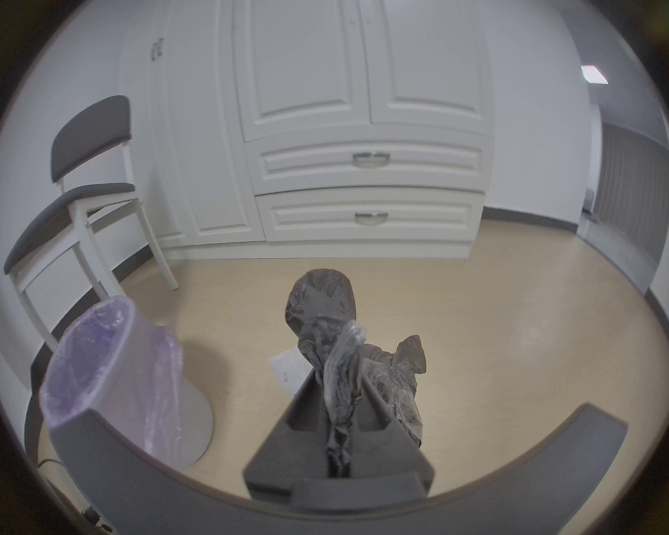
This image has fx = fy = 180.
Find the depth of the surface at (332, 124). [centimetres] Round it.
about 43 cm
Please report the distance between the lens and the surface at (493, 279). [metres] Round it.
about 0.51 m
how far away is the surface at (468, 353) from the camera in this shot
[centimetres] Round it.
about 31 cm
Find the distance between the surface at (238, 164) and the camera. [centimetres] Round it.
about 52 cm
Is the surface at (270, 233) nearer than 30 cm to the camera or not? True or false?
false
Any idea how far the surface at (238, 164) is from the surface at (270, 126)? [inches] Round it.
about 7 in
